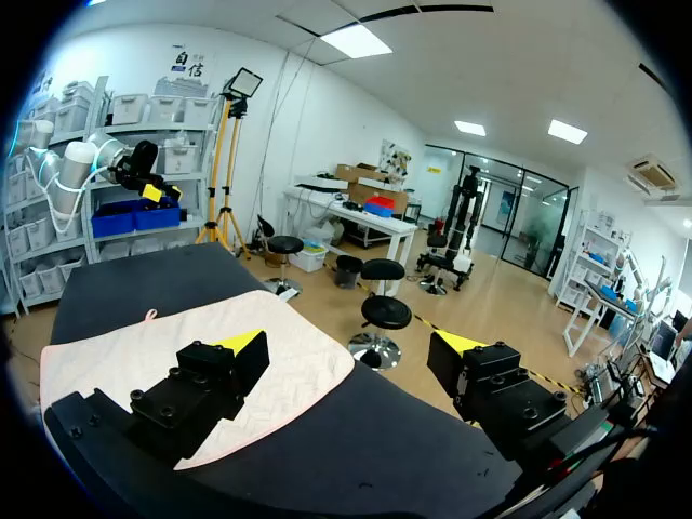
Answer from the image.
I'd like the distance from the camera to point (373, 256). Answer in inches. 109.3 in
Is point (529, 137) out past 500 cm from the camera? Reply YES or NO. NO
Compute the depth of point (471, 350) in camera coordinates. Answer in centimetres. 7.5 cm
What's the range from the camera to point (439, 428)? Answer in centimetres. 28.7 cm
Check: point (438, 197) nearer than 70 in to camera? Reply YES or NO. NO
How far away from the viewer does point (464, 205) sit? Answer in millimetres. 2236 mm
